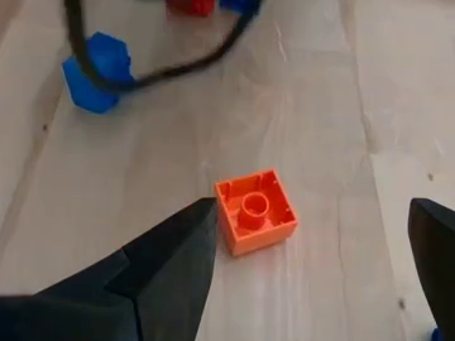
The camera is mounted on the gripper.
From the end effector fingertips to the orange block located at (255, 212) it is 97 mm.
